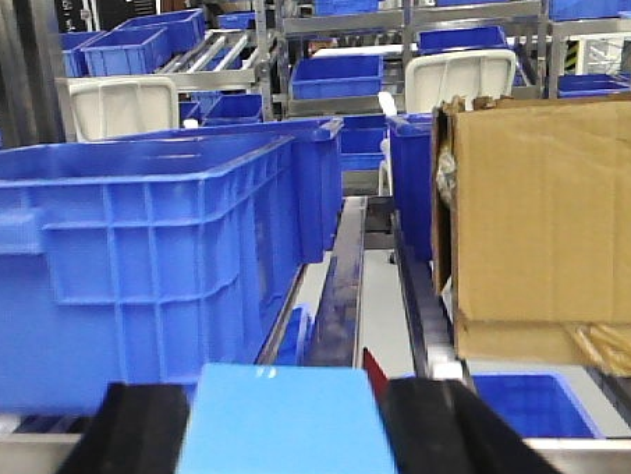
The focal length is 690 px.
Q1. I need the actual distance from the point at (49, 190) to the light blue block at pixel (289, 462), not the on-screen one. Give it in cm.
A1. 36 centimeters.

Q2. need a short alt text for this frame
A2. A light blue block between dark gripper fingers, with blue plastic bins, a cardboard box and metal racks behind it.

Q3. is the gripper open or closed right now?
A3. The dark fingers at the bottom are apart, with a light blue block between them.

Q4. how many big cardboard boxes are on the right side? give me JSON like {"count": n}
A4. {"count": 1}

Q5. distance from camera to the large blue bin at pixel (46, 268) in cm?
A5. 43 centimeters.

